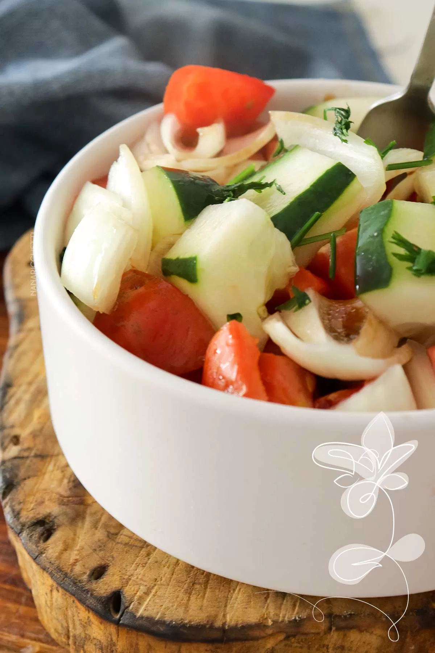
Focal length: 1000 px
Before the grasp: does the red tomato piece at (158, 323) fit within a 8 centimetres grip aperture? yes
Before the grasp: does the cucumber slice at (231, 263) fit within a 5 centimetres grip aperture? yes
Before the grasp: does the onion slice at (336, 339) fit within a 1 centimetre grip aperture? no
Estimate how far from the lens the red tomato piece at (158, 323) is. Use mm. 310 millimetres
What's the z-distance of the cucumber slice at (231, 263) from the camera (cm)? 30.8 centimetres
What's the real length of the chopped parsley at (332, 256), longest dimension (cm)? 1.5 centimetres
